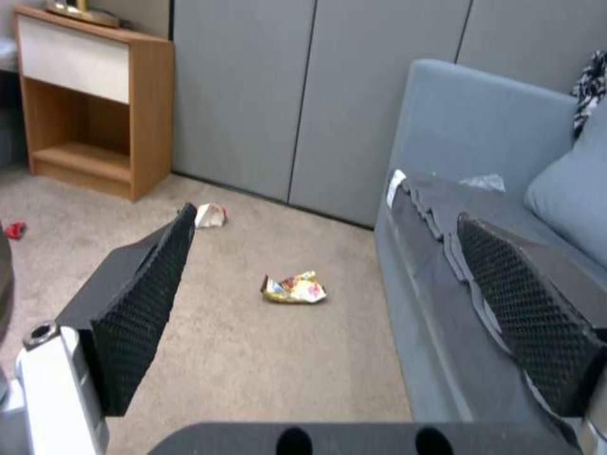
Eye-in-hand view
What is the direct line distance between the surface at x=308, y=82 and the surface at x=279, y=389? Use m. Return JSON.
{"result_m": 0.92}
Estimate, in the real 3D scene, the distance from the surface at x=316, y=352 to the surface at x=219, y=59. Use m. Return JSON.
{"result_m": 0.97}
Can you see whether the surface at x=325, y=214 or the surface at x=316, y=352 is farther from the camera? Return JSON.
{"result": "surface at x=325, y=214"}
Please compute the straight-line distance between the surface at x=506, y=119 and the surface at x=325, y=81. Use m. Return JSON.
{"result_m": 0.65}
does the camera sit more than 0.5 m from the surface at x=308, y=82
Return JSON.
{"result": true}
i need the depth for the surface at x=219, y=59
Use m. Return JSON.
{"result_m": 1.24}
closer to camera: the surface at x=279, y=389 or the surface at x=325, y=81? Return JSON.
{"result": "surface at x=279, y=389"}
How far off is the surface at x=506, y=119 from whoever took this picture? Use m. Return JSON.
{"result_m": 1.02}
